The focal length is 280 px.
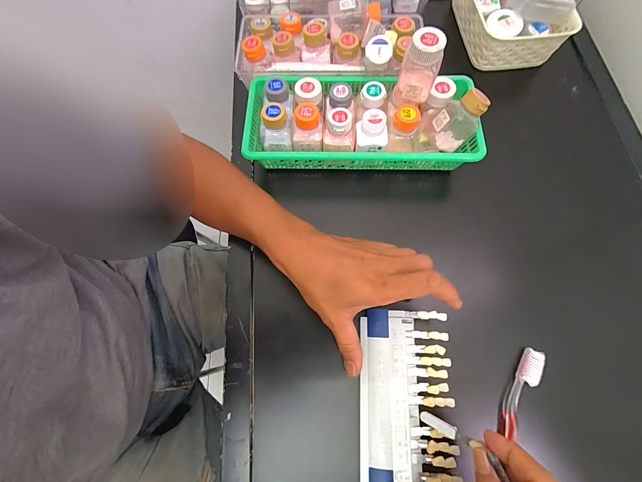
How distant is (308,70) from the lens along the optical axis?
39.5 cm

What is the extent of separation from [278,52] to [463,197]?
19.82 inches

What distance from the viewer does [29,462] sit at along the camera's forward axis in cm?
22.3

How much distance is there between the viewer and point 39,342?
0.235 meters

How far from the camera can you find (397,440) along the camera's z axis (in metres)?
0.285

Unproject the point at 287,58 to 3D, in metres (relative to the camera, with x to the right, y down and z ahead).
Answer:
(-0.047, -0.258, 0.400)

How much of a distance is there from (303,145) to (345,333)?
243 millimetres

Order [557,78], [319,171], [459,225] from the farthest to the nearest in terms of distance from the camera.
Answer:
[459,225] → [557,78] → [319,171]

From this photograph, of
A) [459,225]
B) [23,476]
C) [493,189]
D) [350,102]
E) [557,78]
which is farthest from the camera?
[459,225]

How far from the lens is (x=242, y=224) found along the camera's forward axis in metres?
0.311

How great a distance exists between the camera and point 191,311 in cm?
46.0

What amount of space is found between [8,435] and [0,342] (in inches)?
2.69

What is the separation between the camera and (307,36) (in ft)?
1.270

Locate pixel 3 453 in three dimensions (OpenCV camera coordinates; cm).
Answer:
(-22.5, 15.0, 20.1)

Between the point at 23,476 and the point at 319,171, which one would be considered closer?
the point at 23,476

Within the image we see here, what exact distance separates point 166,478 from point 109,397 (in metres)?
0.188

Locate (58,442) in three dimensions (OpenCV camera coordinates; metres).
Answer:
(-0.229, 0.175, 0.247)

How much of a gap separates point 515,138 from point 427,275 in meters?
0.472

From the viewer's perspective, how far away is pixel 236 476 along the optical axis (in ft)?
0.953

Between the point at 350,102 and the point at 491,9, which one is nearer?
the point at 350,102

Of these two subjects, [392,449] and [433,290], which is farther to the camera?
[392,449]

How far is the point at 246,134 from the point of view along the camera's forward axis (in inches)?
14.50

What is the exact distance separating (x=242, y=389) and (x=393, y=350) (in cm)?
17.3
